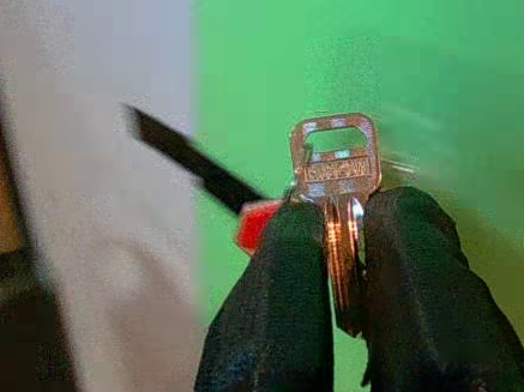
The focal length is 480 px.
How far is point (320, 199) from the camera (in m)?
0.106
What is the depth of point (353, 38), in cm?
11.5
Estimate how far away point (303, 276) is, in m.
0.071
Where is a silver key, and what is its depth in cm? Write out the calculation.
Position in the image: (335, 179)
Edge pixels: (332, 115), (349, 333)
Apparent size = sqrt((349 - 332)^2 + (333 - 115)^2) = 219 px
Actual size ≈ 4.8 cm
Distance = focal length * actual size / apparent size = 480 * 4.8 / 219 = 10.5 cm
